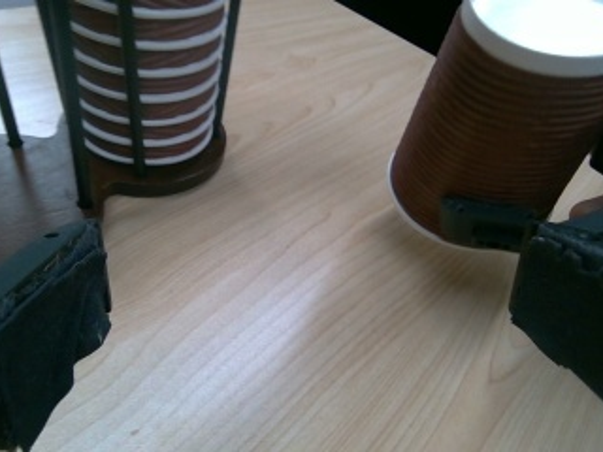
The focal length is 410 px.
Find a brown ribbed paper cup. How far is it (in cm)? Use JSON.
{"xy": [537, 68], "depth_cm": 14.2}
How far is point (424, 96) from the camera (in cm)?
18.7
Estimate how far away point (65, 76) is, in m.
0.166
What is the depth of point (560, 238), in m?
0.077
